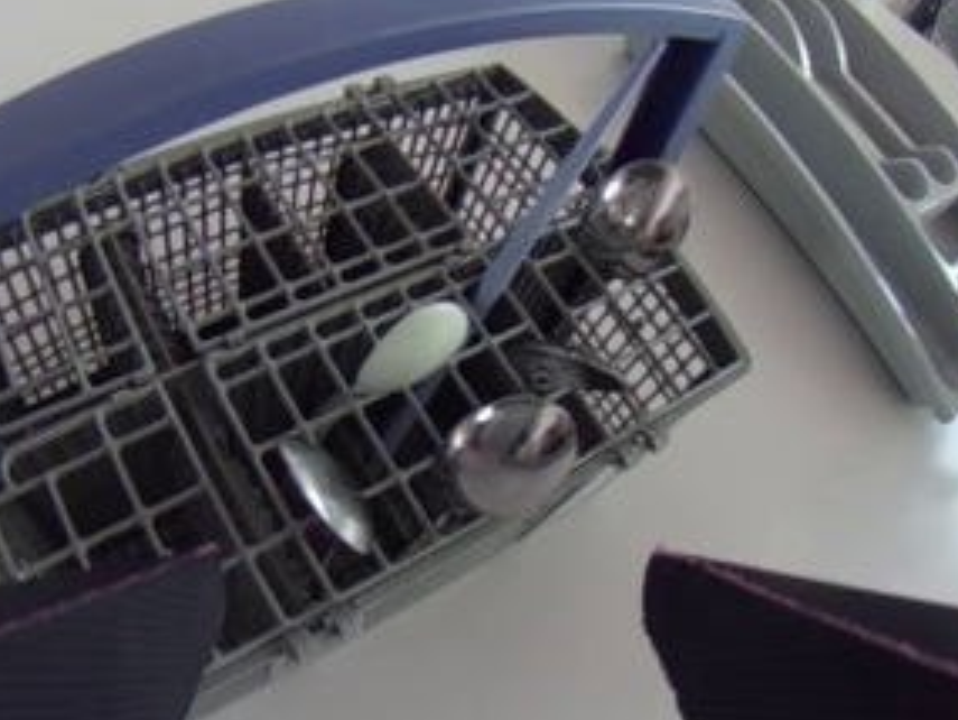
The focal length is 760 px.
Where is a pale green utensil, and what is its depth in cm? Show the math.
Location: (411, 348)
Endpoints: (366, 398), (461, 303)
Apparent span = √((461 - 366)² + (398 - 303)²) = 134 px
Real span ≈ 3.0 cm
Distance = focal length × real span / apparent span = 760 × 3.0 / 134 = 17.0 cm
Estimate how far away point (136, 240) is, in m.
0.206
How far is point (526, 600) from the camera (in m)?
0.300
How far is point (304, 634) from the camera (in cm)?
16.4
